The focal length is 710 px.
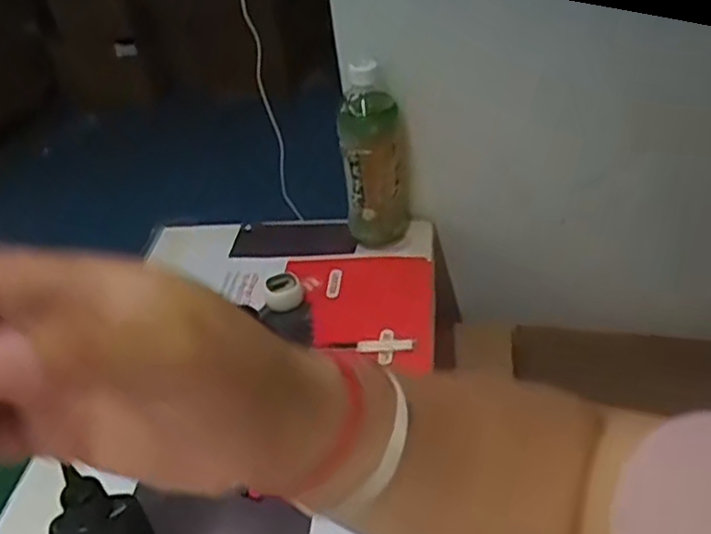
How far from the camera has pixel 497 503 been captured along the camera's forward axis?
0.355m

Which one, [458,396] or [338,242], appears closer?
[458,396]

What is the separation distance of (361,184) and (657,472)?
1.615 feet

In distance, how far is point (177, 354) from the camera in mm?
194

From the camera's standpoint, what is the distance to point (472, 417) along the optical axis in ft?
1.123

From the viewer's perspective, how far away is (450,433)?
34.6cm

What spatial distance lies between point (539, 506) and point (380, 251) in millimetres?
466

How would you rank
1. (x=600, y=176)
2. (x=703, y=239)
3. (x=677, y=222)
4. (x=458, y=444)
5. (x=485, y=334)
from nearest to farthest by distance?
(x=458, y=444)
(x=600, y=176)
(x=677, y=222)
(x=703, y=239)
(x=485, y=334)

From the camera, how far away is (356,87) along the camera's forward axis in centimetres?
70.6

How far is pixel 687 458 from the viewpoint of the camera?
301mm

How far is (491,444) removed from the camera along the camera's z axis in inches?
13.67

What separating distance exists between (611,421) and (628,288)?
0.502 m

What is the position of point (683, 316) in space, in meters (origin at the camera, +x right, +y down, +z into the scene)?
(0.425, 0.064, 0.921)

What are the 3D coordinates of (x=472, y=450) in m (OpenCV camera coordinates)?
(0.057, 0.090, 0.348)

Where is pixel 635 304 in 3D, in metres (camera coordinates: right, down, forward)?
(0.341, 0.045, 0.865)

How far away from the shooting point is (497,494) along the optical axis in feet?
1.162

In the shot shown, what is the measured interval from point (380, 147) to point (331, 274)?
0.146 metres

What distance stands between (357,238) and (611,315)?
344 millimetres

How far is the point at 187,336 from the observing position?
0.654ft

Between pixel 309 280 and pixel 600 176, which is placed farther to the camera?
pixel 309 280

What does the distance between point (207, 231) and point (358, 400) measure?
0.602 m

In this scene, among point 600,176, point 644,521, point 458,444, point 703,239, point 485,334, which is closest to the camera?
point 644,521

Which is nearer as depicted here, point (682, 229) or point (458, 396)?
point (458, 396)
